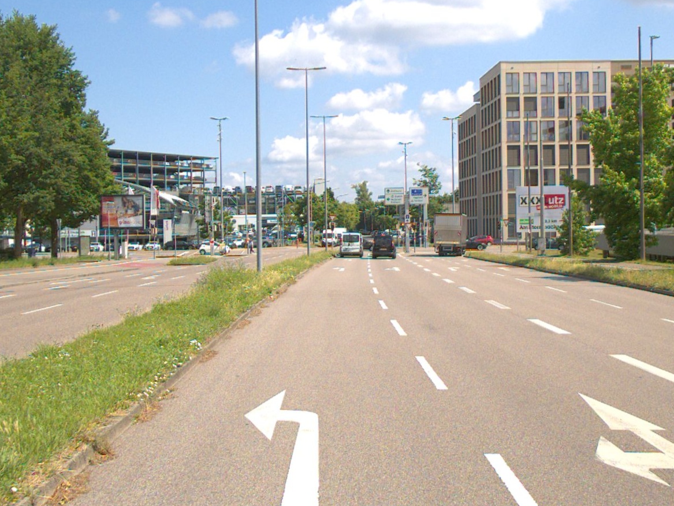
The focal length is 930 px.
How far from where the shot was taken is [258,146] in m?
32.2

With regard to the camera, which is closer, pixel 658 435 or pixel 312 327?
pixel 658 435

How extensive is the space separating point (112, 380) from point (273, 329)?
844 cm

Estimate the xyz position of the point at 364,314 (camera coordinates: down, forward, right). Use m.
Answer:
(1.29, 20.31, 0.59)

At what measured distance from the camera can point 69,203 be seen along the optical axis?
79.3m

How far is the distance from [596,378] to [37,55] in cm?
7008

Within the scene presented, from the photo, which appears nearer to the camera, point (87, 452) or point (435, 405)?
point (87, 452)

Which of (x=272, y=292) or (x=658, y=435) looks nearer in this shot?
(x=658, y=435)

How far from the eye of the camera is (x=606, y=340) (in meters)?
15.4

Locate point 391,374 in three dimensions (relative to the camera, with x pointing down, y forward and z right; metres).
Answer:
(1.38, 11.18, 0.66)

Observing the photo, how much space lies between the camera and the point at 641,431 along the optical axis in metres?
7.81

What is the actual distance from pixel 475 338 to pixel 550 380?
4.72 metres

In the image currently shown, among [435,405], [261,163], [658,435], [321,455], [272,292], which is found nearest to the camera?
[321,455]

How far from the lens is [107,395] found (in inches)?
310

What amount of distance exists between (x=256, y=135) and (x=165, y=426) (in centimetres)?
2480

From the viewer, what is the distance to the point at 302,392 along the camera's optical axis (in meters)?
9.82

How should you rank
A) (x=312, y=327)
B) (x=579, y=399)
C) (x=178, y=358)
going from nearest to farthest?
(x=579, y=399) → (x=178, y=358) → (x=312, y=327)

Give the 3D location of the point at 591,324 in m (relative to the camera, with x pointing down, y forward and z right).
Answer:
(1.35, 18.31, 5.03)

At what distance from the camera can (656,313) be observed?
69.7 ft

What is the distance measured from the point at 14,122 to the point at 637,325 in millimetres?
44082

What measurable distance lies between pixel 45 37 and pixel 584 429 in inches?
2931

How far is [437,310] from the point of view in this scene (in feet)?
71.8

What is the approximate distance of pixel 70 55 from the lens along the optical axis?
261 ft
